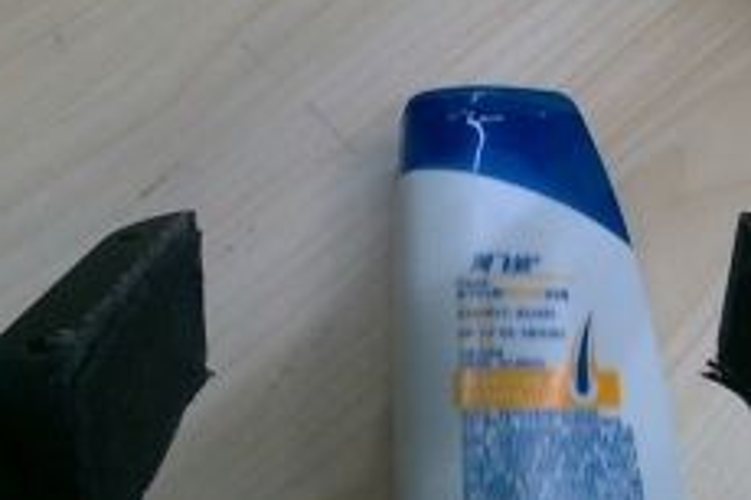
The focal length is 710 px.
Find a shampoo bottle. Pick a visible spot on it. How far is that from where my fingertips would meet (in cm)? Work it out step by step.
Where the fingertips would meet: pixel (462, 253), depth: about 11.4 cm
Shampoo bottle: pixel (537, 354), depth: about 14.1 cm
Ahead = object depth - fingertip depth = 14.1 - 11.4 = 2.7 cm
Right of the fingertips: about 1.7 cm
Down from the fingertips: about 2.2 cm
Total distance = sqrt(ahead^2 + right^2 + down^2) = sqrt(2.7^2 + 1.7^2 + 2.2^2) = 3.9 cm
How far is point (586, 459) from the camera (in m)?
0.137
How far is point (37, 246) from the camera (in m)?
0.178
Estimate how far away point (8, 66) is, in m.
0.192
